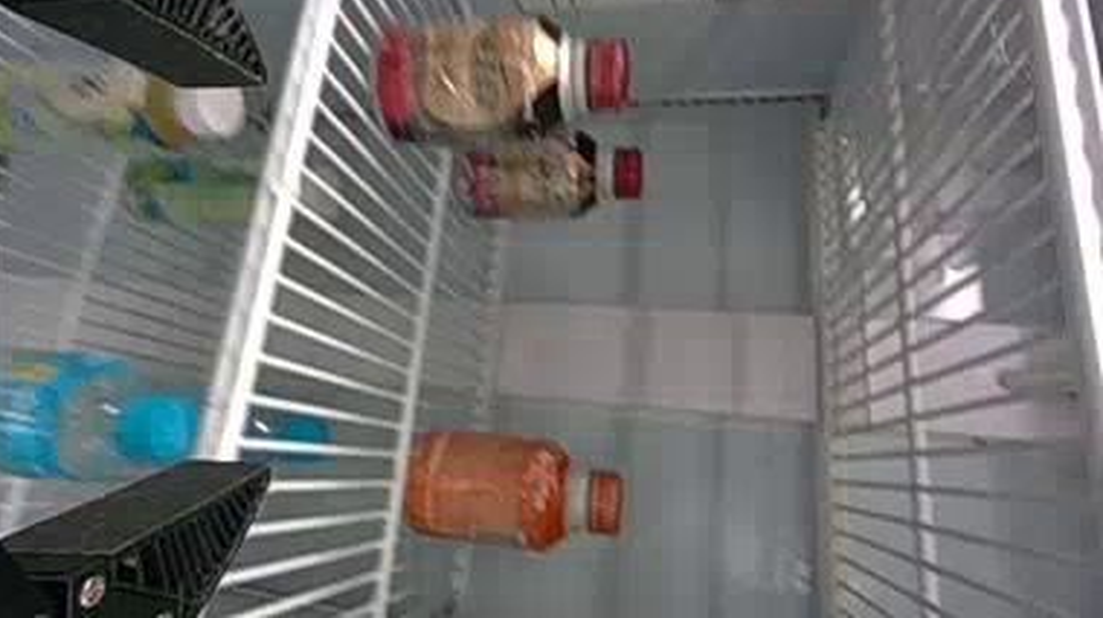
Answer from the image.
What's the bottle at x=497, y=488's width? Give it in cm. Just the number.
6.1
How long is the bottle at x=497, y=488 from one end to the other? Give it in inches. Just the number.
5.0
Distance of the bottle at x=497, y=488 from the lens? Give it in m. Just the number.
0.364
